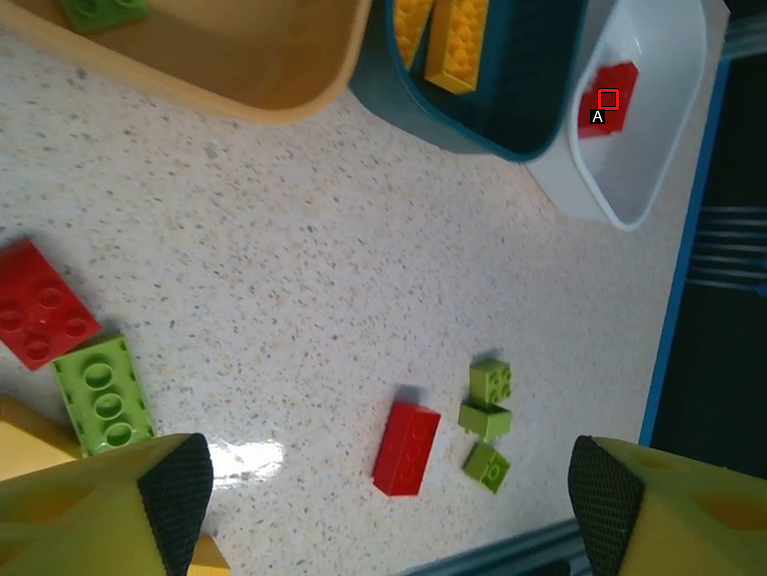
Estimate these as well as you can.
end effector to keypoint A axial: 37.6 centimeters.
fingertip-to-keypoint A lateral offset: Right by 19.1 centimeters.
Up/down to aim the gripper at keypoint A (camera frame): Up.
